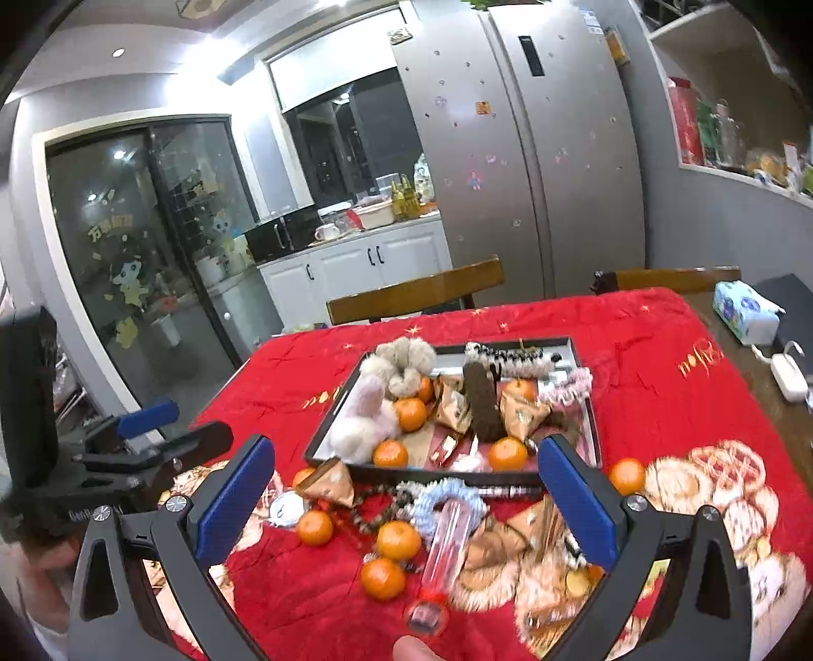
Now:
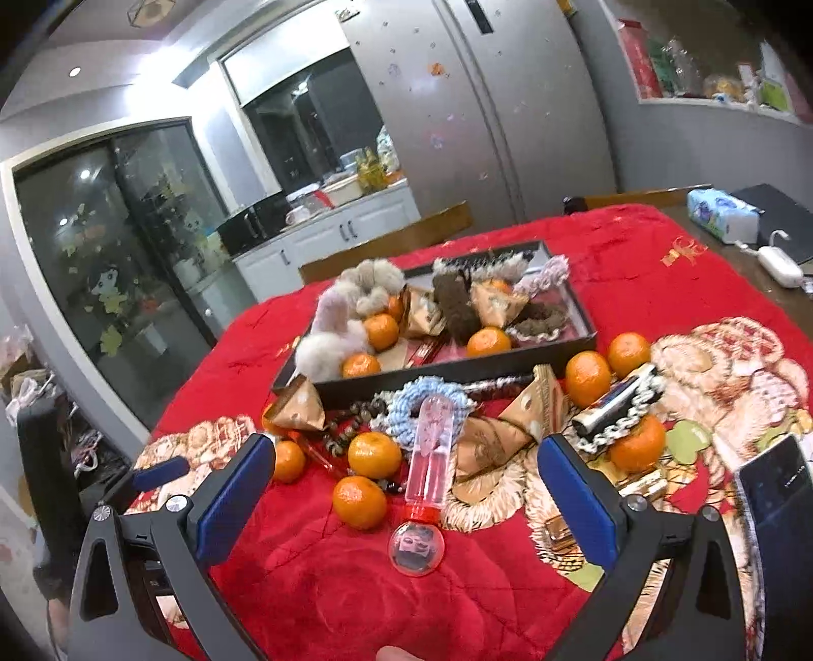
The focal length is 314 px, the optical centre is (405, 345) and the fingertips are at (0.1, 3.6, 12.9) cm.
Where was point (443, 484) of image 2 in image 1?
[453, 572]
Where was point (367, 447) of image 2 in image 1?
[393, 536]
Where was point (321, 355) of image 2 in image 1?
[355, 440]
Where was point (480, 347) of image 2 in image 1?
[501, 456]
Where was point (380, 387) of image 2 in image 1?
[407, 477]
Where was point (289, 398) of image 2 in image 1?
[322, 474]
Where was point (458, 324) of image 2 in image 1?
[484, 429]
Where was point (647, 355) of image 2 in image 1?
[641, 482]
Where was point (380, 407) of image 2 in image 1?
[407, 499]
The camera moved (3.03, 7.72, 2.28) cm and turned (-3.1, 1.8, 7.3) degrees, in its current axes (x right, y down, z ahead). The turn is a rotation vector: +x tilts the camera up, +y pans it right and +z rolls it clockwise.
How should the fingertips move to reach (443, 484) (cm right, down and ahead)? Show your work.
Same point in image 1: (453, 572)
Lens distortion: too large to triangulate
Depth ≈ 19.1 cm
Right of the camera ≈ 2.5 cm
Down from the camera ≈ 9.1 cm
From the fingertips = (right, down, depth) - fingertips = (2.5, 9.1, 19.1) - (0.1, 3.6, 12.9) = (2.4, 5.5, 6.2) cm
Between the fingers? no
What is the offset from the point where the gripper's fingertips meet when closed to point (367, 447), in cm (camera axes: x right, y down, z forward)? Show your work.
Same point in image 1: (393, 536)
Lens distortion: too large to triangulate
Depth ≈ 21.5 cm
Right of the camera ≈ -2.7 cm
Down from the camera ≈ 7.3 cm
From the fingertips = (right, down, depth) - fingertips = (-2.7, 7.3, 21.5) - (0.1, 3.6, 12.9) = (-2.8, 3.7, 8.6) cm
Between the fingers? no
